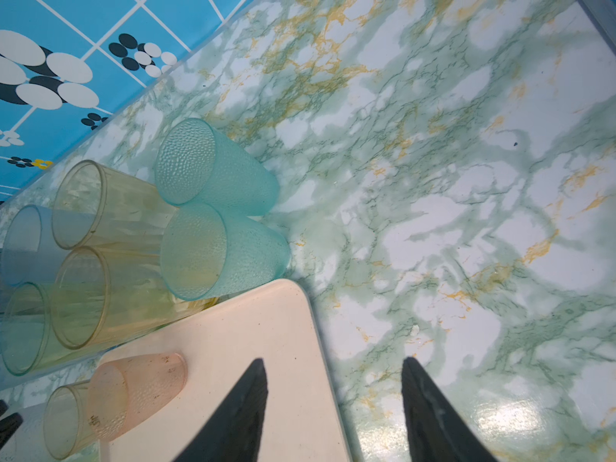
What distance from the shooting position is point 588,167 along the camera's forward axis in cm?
19.7

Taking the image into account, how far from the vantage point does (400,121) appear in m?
0.275

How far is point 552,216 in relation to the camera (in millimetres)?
205

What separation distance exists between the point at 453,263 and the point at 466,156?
0.331 feet

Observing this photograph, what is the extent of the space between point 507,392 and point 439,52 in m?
0.317

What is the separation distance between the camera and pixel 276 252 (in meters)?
0.288

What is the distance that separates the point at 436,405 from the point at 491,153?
0.803 ft

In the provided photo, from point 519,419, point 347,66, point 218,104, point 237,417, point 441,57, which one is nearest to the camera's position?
point 237,417

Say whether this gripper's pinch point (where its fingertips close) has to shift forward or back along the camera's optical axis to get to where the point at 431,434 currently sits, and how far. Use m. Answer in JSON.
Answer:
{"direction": "back", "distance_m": 0.030}

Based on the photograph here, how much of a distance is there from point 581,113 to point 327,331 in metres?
0.307

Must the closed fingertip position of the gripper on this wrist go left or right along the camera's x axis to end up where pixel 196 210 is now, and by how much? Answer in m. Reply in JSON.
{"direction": "left", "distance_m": 0.104}

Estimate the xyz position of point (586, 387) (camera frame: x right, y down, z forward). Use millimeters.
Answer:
(218, 115, 184)

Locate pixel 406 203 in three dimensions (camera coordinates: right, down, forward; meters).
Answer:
(0.105, -0.028, 0.263)

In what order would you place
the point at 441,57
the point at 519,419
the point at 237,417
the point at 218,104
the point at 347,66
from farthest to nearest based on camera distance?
1. the point at 218,104
2. the point at 347,66
3. the point at 441,57
4. the point at 519,419
5. the point at 237,417

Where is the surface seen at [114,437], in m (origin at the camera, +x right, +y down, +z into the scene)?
(-0.197, 0.199, 0.294)

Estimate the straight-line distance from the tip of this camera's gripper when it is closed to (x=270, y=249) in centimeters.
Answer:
19.0

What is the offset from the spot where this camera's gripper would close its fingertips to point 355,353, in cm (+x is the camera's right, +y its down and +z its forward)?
(4.3, 7.1, 17.3)

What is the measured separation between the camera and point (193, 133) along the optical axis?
0.250m

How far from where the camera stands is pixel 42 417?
1.165 ft

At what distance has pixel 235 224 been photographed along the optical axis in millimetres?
233

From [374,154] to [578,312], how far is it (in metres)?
0.223

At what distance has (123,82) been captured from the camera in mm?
520

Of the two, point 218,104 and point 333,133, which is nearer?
point 333,133

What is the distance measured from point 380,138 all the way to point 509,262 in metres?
0.172

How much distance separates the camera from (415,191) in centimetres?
25.9

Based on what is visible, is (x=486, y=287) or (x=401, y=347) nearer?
(x=486, y=287)

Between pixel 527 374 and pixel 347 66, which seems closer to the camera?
pixel 527 374
